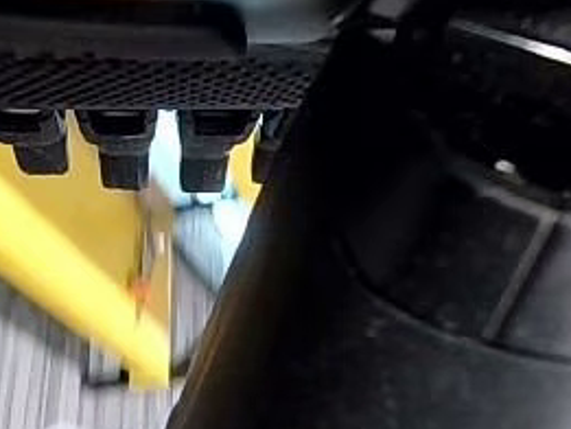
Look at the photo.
Measured point to point, the surface at <103, 68> and the surface at <228, 97> are 1.8 cm apart.
Measured in 3D, the distance from the surface at <318, 44> to the surface at <488, 392> is 3.5 cm.
The depth of the surface at <103, 68> is 7.6 cm.
Between the surface at <228, 97> and the surface at <390, 386>, the object deeper in the scene is the surface at <228, 97>.
Relative to the camera, the surface at <318, 44> sits at a depth of 6.2 cm.
In the real scene, the surface at <248, 285> and the surface at <281, 178> are separated by 1.2 cm, point to point.
Relative to the camera, the surface at <248, 285> sits at a depth of 7.2 cm.
The surface at <488, 392> appears at a camera distance of 6.4 cm.
